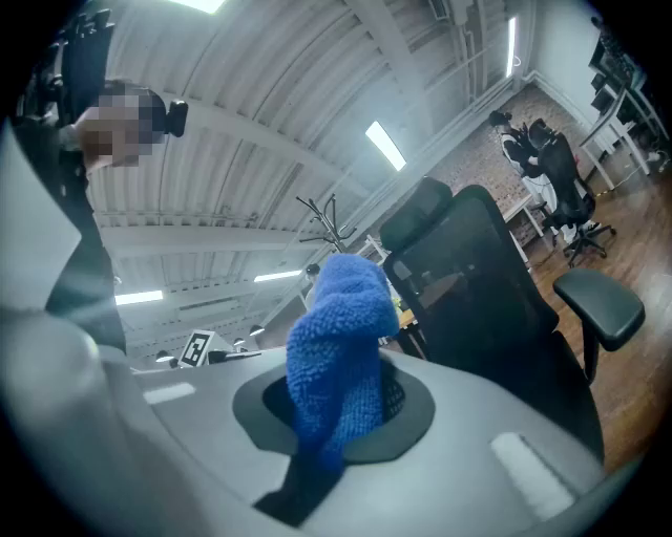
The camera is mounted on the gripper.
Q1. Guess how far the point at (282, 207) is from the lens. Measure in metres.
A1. 2.423

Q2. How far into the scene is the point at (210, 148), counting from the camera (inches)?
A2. 44.3

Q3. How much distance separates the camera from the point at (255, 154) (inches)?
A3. 58.2

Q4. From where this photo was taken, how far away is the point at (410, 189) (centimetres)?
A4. 281.6

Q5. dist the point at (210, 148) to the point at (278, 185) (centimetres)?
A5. 101.5

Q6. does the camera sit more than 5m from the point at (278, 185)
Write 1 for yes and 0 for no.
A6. 0

